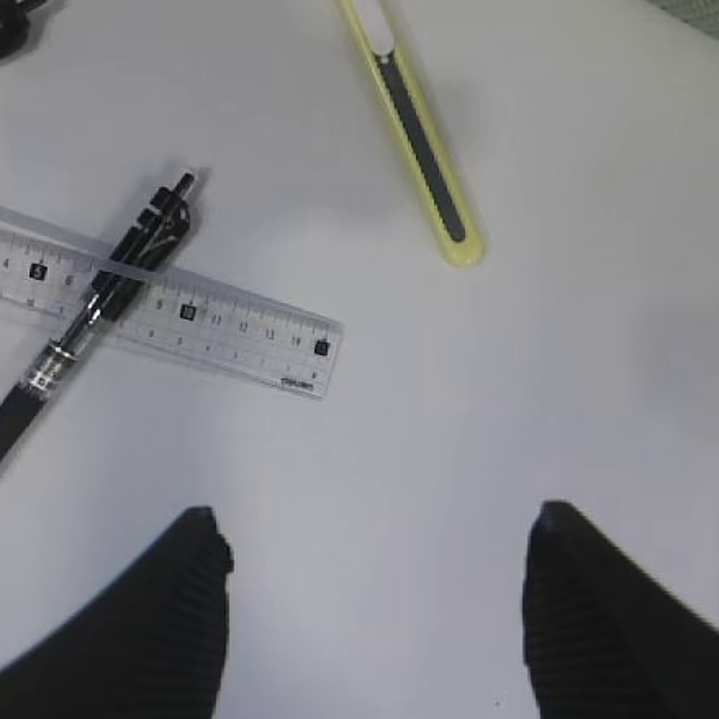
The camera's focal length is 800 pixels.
how much left or right till im lined up with the yellow utility knife near (411, 118)
right: 1.8 cm

Estimate how far from the lens the yellow utility knife near (411, 118) is.
a: 29.1 cm b: 97.6 cm c: 43.6 cm d: 65.2 cm
a

What's the image-vertical offset of the yellow utility knife near (411, 118) from the gripper's line in the wrist camera?
a: up: 3.2 cm b: down: 3.2 cm
a

